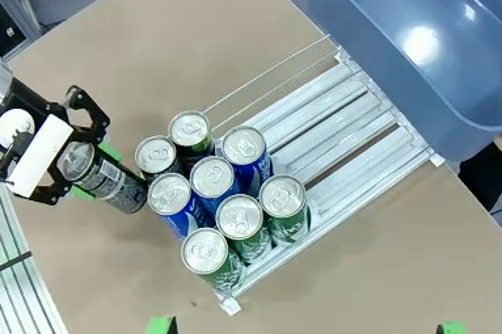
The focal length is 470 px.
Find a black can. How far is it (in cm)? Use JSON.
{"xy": [84, 163], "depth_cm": 49.2}
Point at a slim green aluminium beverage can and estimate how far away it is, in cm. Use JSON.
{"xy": [282, 198], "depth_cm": 51.7}
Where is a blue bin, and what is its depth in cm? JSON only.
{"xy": [443, 17], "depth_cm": 51.0}
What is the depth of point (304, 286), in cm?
62.2
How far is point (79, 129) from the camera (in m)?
0.484
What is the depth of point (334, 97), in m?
0.713
